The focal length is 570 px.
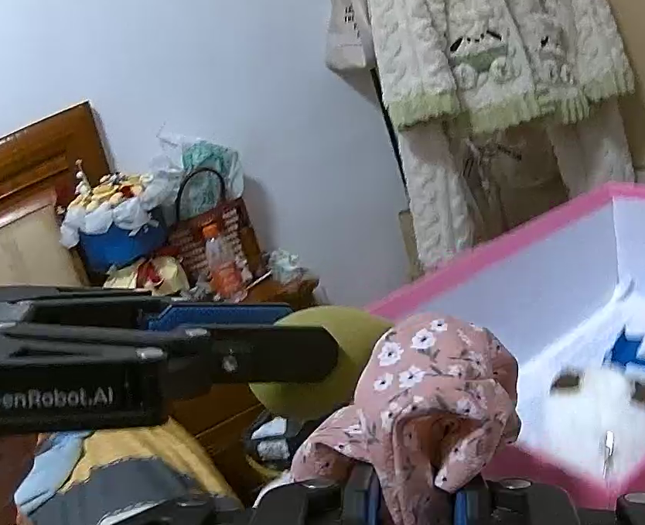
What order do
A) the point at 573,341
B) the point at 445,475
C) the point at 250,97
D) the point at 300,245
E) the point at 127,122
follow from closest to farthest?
the point at 445,475 → the point at 573,341 → the point at 127,122 → the point at 250,97 → the point at 300,245

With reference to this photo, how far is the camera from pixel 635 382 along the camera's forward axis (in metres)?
0.25

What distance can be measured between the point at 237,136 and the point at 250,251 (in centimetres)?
37.6

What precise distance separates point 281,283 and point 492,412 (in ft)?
3.81

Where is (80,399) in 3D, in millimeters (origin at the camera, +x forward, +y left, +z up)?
(132, 61, -32)

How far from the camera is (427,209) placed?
1.12 m

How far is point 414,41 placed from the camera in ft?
3.16

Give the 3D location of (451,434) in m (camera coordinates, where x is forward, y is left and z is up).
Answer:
(0.111, -0.026, -0.035)

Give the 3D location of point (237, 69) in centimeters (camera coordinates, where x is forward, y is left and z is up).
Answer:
(148.0, 23.9, 51.8)

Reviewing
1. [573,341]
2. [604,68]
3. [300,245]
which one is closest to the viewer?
[573,341]

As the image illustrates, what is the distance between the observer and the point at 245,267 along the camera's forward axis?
1289mm

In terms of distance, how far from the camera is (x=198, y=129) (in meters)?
1.47

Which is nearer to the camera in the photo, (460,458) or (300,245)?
(460,458)

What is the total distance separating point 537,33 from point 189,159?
830mm

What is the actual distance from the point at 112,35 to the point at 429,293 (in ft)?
4.27

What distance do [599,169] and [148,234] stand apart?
1037 mm

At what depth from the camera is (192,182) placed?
1360 millimetres

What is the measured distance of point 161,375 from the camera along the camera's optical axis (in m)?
0.14

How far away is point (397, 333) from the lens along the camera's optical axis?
0.13 meters

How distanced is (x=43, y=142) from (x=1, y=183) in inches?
5.46

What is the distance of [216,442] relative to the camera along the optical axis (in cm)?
120.2

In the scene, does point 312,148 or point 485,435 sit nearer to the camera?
point 485,435

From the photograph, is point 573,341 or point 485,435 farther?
point 573,341
